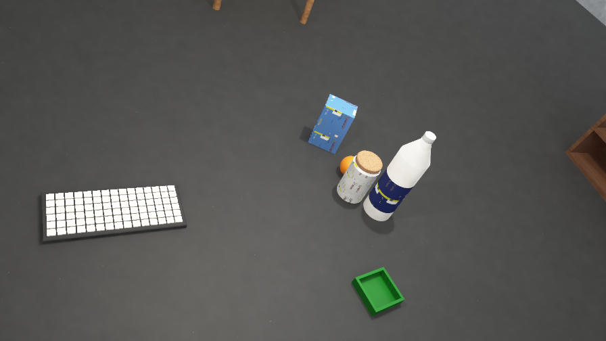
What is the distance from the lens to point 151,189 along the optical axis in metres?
1.12

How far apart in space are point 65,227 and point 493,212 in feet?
4.17

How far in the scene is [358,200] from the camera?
132.1 cm

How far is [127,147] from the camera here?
3.933 ft

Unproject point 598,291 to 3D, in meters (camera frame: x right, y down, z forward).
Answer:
(0.930, 0.383, 1.430)

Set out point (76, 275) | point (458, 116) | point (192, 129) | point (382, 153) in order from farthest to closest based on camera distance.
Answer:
point (458, 116), point (382, 153), point (192, 129), point (76, 275)

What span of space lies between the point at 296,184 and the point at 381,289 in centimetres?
37.5

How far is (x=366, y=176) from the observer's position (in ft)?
4.07

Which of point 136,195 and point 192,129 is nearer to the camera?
point 136,195

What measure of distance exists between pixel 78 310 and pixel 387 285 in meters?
0.72

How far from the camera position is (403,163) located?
3.843 ft

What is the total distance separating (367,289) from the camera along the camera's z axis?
1144 mm

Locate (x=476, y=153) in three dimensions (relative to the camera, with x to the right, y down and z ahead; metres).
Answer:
(0.660, -0.063, 1.726)

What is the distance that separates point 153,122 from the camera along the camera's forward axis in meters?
1.29

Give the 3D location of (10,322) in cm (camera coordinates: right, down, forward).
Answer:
(-54.0, 28.1, 83.8)

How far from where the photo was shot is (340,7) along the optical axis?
218.8cm

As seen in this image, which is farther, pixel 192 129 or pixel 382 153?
pixel 382 153

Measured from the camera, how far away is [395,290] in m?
1.15

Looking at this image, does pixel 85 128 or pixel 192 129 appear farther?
pixel 192 129

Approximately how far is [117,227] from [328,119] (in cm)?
66.9

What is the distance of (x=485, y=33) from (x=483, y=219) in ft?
4.96

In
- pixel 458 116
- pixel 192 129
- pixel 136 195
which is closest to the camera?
pixel 136 195

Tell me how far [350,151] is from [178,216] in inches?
24.86
